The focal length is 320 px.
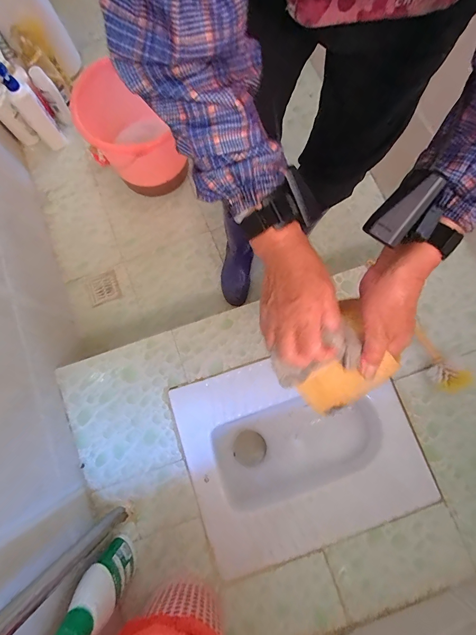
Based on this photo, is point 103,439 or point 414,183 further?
point 103,439

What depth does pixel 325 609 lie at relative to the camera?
69.7cm

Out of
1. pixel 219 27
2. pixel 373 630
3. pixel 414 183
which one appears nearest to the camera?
pixel 219 27

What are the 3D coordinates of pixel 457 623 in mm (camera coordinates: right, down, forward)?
(445, 619, 650)

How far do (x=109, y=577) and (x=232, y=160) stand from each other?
2.262 feet

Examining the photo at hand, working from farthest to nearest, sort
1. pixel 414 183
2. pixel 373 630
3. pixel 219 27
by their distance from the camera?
pixel 373 630 → pixel 414 183 → pixel 219 27

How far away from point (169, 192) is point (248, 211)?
809 millimetres

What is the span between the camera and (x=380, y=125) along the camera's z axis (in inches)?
20.65

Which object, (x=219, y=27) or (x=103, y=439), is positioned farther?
(x=103, y=439)

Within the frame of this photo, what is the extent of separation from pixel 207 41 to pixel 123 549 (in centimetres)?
81.9

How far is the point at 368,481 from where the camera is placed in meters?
0.75

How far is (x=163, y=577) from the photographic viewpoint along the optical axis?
27.22 inches

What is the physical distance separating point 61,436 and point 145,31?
71.7cm

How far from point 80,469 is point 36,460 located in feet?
0.57

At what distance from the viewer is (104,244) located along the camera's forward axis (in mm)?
1012

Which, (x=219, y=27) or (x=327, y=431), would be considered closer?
(x=219, y=27)

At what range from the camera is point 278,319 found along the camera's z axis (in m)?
0.34

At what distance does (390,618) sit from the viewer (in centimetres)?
69.0

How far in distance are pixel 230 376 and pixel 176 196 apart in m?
0.63

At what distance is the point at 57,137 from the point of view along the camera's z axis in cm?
103.0

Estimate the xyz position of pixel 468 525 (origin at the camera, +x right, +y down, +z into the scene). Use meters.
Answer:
(0.530, 0.479, 0.740)

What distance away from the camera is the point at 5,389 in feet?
1.94

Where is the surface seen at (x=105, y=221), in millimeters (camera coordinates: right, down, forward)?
(-421, -305, 1022)
